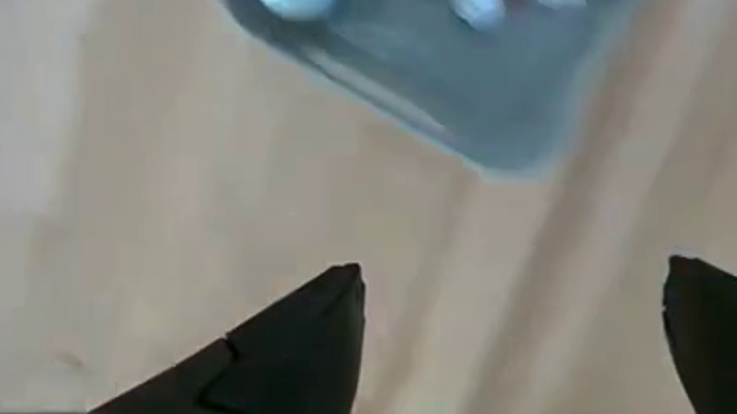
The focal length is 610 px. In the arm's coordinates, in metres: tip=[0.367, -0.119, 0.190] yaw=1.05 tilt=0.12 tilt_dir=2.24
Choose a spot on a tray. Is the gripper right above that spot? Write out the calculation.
Tray: at (467, 104)
Spot straight below the gripper: (457, 115)
Error right in the picture ~ 0.004 m
Error up in the picture ~ 0.005 m
Picture right, in the arm's axes = (cos(yaw), sin(yaw)) = (cos(1.05), sin(1.05)) = (0.498, 0.867)
Picture up, in the arm's axes = (-sin(yaw), cos(yaw)) = (-0.867, 0.498)
Move = error right * picture right + error up * picture up = 0.004 * (0.498, 0.867) + 0.005 * (-0.867, 0.498) = (-0.002, 0.006) m
Goal = tip + move = (0.367, -0.119) + (-0.002, 0.006) = (0.365, -0.113) m
Length of the move = sqrt((-0.002)**2 + 0.006**2) = 0.006 m
Lined up (within 0.02 m)? 0.006 < 0.02, so yes
